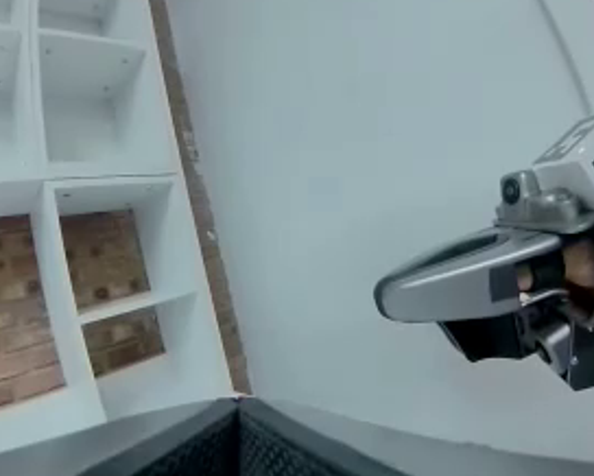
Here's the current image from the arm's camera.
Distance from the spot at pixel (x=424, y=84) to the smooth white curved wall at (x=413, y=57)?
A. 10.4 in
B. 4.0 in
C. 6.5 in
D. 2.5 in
D
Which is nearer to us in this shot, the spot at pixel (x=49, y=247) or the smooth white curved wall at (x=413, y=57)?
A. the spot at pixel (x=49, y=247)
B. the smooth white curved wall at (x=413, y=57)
A
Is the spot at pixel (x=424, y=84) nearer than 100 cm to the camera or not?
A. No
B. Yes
B
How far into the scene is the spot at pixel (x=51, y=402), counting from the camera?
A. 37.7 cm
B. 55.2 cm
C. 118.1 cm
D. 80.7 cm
B
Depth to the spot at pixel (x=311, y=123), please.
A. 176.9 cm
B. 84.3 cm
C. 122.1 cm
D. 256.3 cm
B
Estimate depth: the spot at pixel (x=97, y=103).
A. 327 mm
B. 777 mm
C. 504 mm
B
